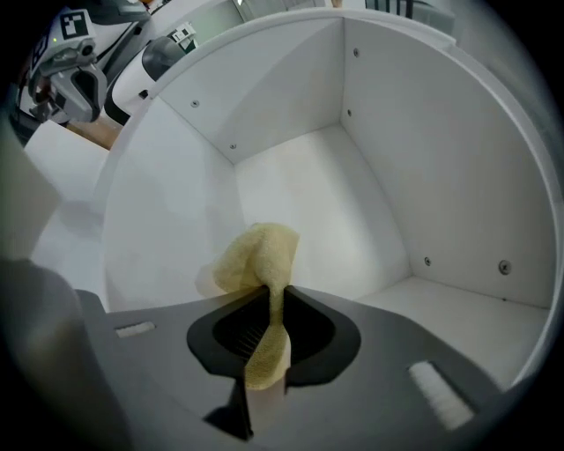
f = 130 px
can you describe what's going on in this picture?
a dark gripper is holding a crumpled pale yellow cloth over a white, box-like container with screws in its walls. some robotic-looking equipment is visible outside the container at the upper left.
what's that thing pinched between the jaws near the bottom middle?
a pale yellow cloth
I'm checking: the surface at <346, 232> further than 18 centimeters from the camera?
yes
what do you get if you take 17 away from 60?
60 minus 17 is 43.
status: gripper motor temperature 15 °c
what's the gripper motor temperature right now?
15 °c
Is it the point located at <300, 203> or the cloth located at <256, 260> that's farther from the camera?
the point located at <300, 203>
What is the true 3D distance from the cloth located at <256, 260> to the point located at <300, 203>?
approx. 18.6 centimeters
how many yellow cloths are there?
just one
